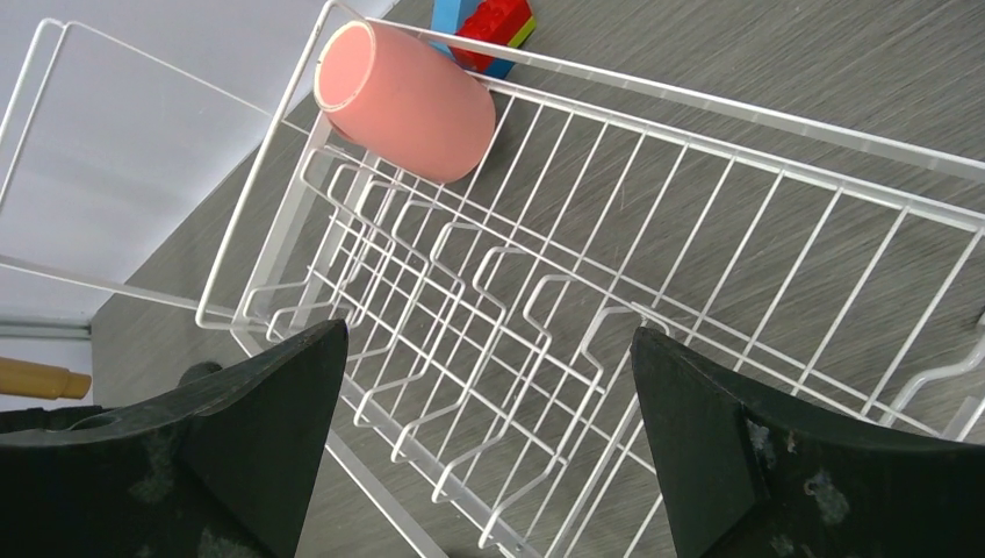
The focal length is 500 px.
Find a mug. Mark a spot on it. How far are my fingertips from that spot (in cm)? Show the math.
Where the fingertips would meet: at (484, 337), depth ≈ 14.9 cm
Mug: at (401, 101), depth ≈ 29.6 cm
Ahead = object depth − fingertip depth = 29.6 − 14.9 = 14.7 cm
Right of the fingertips ≈ -5.3 cm
Down from the fingertips ≈ -12.2 cm
Distance = √(ahead² + right² + down²) = √(14.7² + (-5.3)² + (-12.2)²) = 19.8 cm
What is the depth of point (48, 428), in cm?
46.2
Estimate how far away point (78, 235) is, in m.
0.69
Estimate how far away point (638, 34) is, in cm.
35.6
